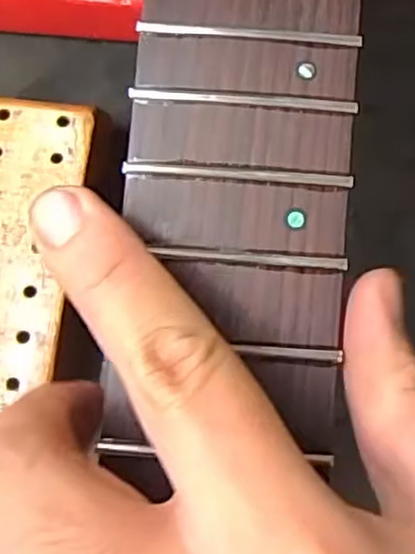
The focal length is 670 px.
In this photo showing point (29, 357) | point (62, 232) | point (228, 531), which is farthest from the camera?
point (29, 357)

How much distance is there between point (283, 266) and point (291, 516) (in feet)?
0.209

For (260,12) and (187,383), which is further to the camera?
(260,12)

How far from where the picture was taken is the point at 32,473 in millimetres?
134

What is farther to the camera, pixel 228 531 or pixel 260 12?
pixel 260 12

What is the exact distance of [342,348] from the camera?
0.549ft

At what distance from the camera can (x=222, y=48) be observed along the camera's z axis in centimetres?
17.5

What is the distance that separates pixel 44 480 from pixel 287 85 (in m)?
0.108

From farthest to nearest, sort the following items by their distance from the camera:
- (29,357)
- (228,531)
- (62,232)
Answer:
1. (29,357)
2. (62,232)
3. (228,531)

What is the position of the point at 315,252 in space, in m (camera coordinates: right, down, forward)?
(0.028, -0.007, 0.169)

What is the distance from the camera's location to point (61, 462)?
14.0 centimetres

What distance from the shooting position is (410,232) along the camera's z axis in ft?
0.836

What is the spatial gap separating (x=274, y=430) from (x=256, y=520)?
0.058 ft

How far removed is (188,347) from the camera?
141mm

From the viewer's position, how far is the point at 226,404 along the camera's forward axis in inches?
5.36

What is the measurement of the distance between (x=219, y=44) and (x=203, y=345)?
0.083m

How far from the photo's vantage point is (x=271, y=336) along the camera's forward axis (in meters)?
0.168

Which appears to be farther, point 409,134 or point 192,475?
point 409,134

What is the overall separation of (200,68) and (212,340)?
0.076 meters

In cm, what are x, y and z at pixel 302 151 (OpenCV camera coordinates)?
(2.5, -3.3, 17.1)

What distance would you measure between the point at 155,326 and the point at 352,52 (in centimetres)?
9.1

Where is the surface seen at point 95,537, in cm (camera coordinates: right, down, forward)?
(-1.8, 4.4, 12.7)

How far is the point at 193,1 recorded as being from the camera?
0.178 metres
